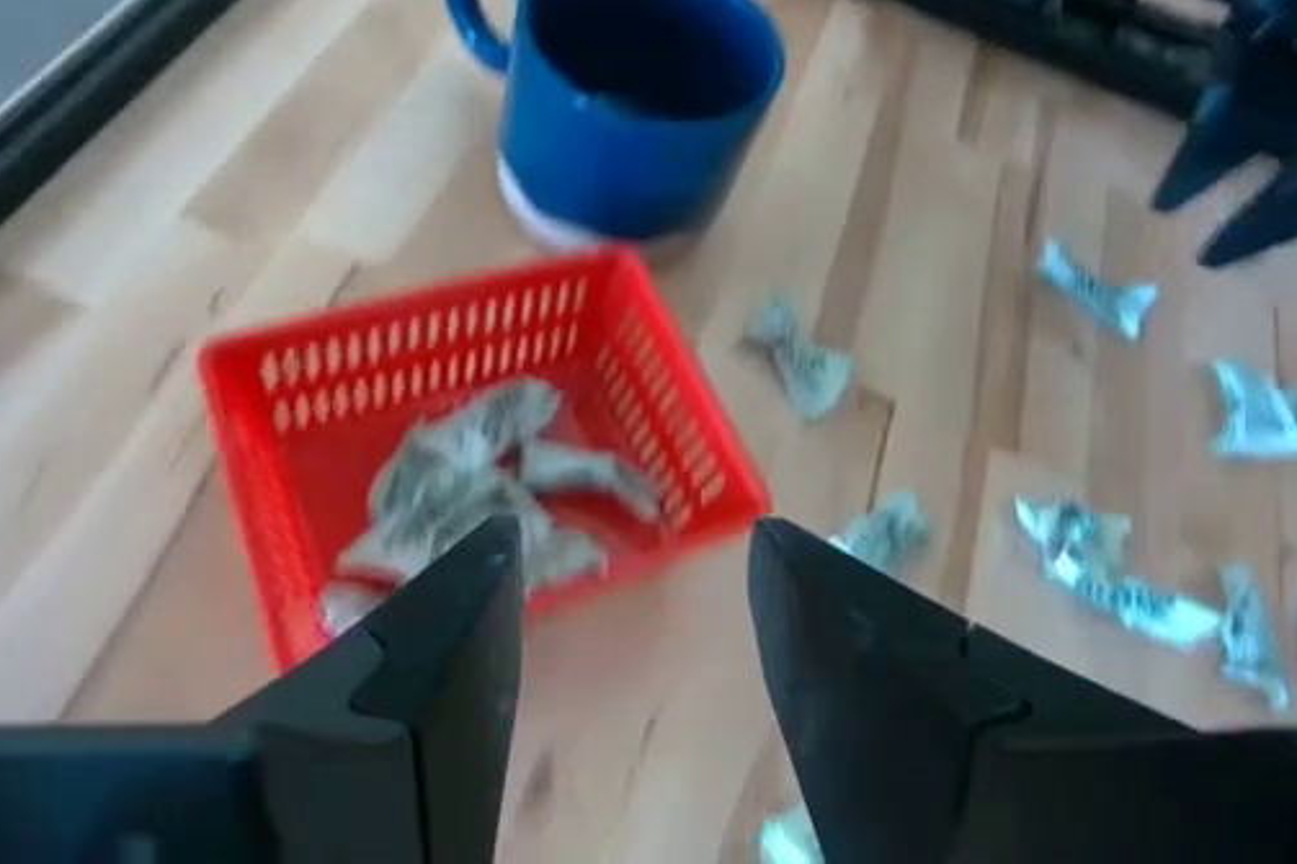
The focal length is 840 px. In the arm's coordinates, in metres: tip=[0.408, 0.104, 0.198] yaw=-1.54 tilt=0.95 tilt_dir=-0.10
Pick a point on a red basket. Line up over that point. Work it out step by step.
Red basket: at (483, 455)
Spot straight below the gripper: (496, 792)
Offset right in the picture ≈ -0.012 m
Offset up in the picture ≈ 0.106 m
Picture right, in the arm's axes = (cos(yaw), sin(yaw)) = (cos(-1.54), sin(-1.54)) = (0.031, -1.000)
Picture up, in the arm's axes = (-sin(yaw), cos(yaw)) = (1.000, 0.031)
Move = offset right × picture right + offset up × picture up = -0.012 × (0.031, -1.000) + 0.106 × (1.000, 0.031) = (0.106, 0.015) m
Goal = tip + move = (0.408, 0.104) + (0.106, 0.015) = (0.514, 0.119) m
Length of the move = √(0.106² + 0.015²) = 0.107 m
Lined up before moving (within 0.02 m)? 0.107 ≥ 0.02, so no
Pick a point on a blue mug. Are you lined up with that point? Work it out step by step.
Blue mug: at (635, 86)
Spot straight below the gripper: (496, 792)
Offset right in the picture ≈ 0.044 m
Offset up in the picture ≈ 0.290 m
Picture right, in the arm's axes = (cos(yaw), sin(yaw)) = (cos(-1.54), sin(-1.54)) = (0.031, -1.000)
Picture up, in the arm's axes = (-sin(yaw), cos(yaw)) = (1.000, 0.031)
Move = offset right × picture right + offset up × picture up = 0.044 × (0.031, -1.000) + 0.290 × (1.000, 0.031) = (0.291, -0.035) m
Goal = tip + move = (0.408, 0.104) + (0.291, -0.035) = (0.699, 0.069) m
Length of the move = √(0.291² + (-0.035)²) = 0.293 m
Lined up (within 0.02 m)? 0.293 ≥ 0.02, so no
